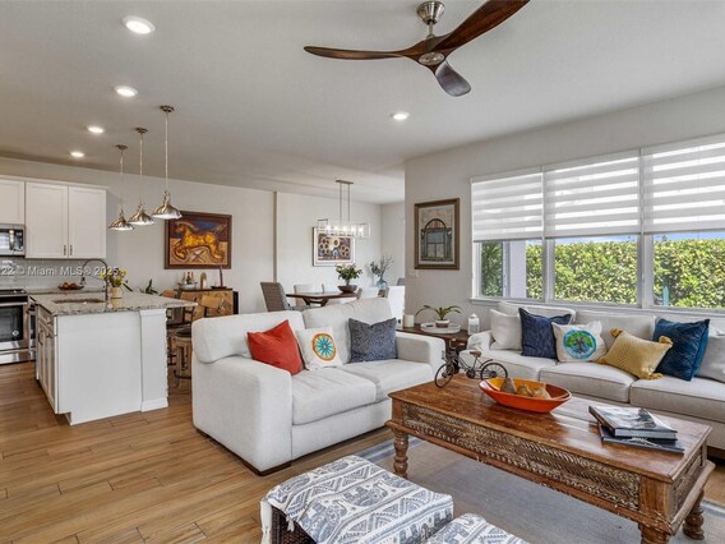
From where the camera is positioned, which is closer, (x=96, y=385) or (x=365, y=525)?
(x=365, y=525)

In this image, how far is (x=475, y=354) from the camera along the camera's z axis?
2.68m

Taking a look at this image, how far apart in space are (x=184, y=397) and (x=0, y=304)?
9.89 feet

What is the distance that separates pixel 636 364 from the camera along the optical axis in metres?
3.09

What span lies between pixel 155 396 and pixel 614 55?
453 centimetres

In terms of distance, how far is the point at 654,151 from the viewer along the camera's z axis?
3.72 meters

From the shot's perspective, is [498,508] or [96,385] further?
[96,385]

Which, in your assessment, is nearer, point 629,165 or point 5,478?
point 5,478

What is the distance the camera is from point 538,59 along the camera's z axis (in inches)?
116

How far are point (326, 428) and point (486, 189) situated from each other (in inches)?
134

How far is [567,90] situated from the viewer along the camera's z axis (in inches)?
136

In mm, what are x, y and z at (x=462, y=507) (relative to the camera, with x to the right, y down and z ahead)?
(532, 1249, 2229)

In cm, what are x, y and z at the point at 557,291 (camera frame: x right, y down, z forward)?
(207, 21, 447)

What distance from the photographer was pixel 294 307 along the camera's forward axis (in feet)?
24.4

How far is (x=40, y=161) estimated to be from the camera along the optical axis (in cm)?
591

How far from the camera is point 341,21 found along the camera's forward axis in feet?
8.16

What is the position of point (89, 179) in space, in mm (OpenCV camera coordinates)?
(-4129, -1403, 6388)

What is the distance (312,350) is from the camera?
329cm

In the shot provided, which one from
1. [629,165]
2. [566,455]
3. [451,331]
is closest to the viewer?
[566,455]

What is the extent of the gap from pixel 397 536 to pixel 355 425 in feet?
5.05

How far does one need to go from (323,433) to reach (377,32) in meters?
2.58

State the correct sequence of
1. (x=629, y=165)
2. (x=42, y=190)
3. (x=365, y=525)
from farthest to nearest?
(x=42, y=190)
(x=629, y=165)
(x=365, y=525)

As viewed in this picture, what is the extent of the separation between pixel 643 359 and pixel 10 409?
5.23 metres
